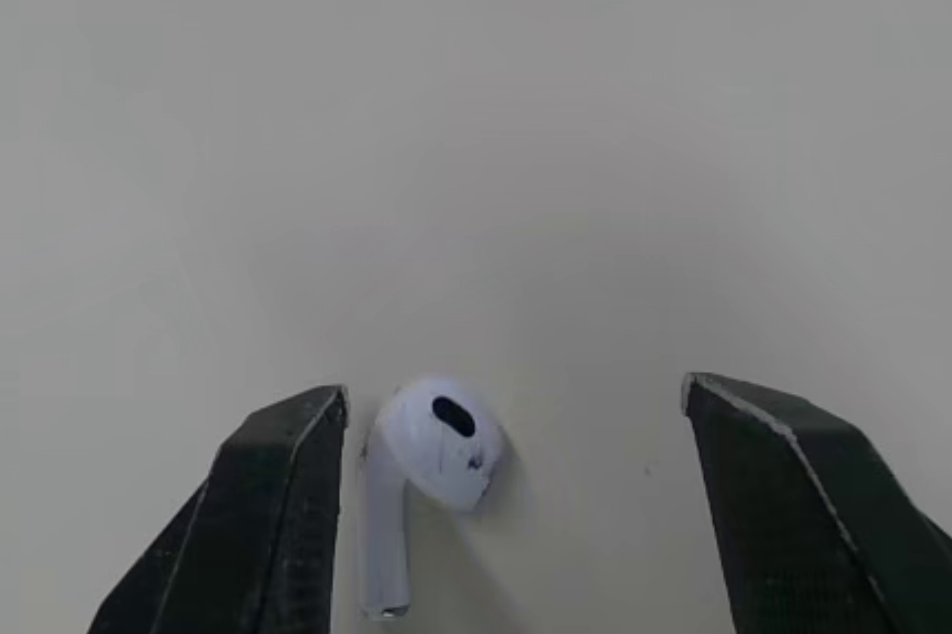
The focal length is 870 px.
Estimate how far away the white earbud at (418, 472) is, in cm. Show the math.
Physical size: about 2.5 cm
Edges: (359, 563), (470, 394)
Size in the image = sqrt((470 - 359)^2 + (563 - 394)^2) = 202 px
Distance = focal length * physical size / size in the image = 870 * 2.5 / 202 = 10.8 cm
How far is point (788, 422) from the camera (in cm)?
8.0
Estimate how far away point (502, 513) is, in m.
0.112
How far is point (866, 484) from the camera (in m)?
0.070
